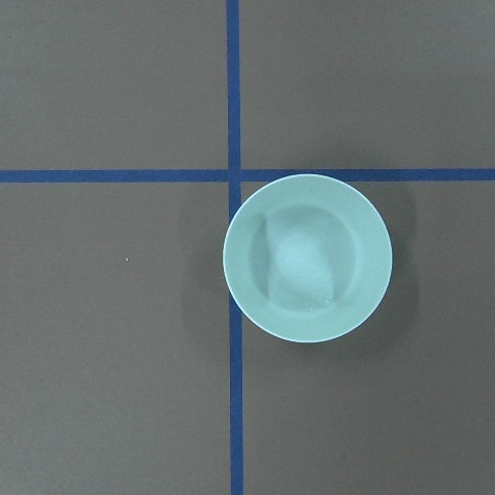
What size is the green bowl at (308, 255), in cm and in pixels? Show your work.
Actual span ≈ 12.2 cm
Edge pixels: (223, 258), (391, 258)
Apparent span = 391 − 223 = 168 px
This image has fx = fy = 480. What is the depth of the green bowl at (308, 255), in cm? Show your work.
Distance = focal length × actual span / apparent span = 480 × 12.2 / 168 = 34.9 cm
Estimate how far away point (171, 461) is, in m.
0.382
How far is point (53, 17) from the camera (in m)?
0.387
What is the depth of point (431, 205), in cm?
39.0
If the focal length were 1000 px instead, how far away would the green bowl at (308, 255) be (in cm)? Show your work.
Distance = focal length × actual span / apparent span = 1000 × 12.2 / 168 = 72.6 cm
